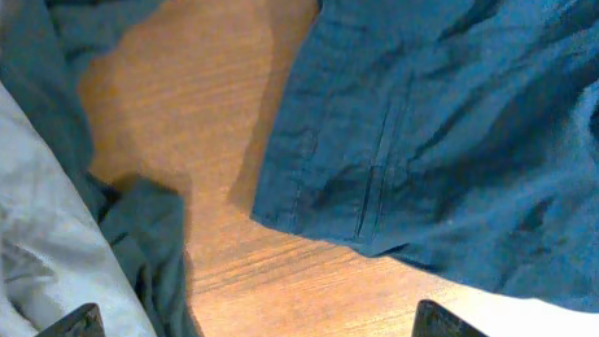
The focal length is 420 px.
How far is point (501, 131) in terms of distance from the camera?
0.392m

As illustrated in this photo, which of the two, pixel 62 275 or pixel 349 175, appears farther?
pixel 349 175

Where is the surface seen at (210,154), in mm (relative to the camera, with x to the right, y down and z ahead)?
(-83, -13, 386)

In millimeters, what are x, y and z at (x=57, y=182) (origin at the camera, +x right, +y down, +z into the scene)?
(-188, 11, 311)

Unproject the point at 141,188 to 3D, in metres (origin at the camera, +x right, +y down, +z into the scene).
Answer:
(-0.142, 0.018, 0.368)

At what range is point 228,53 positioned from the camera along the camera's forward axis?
0.388 metres

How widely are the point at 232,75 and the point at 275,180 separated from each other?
0.106m

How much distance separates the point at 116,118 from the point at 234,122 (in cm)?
11.1

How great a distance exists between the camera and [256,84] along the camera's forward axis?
0.389m

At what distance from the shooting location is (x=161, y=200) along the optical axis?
366 mm

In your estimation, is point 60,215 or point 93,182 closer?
point 60,215

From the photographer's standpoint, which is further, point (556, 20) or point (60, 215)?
point (556, 20)

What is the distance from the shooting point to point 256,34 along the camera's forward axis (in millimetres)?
389

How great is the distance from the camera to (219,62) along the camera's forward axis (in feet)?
1.270

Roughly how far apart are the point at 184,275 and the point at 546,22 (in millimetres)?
400

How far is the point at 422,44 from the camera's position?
0.394 meters

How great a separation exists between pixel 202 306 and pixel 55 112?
21.5cm

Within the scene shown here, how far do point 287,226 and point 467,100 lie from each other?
0.201 metres

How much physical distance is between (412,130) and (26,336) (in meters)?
0.359

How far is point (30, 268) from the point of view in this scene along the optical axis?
299 mm

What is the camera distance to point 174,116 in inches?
15.13
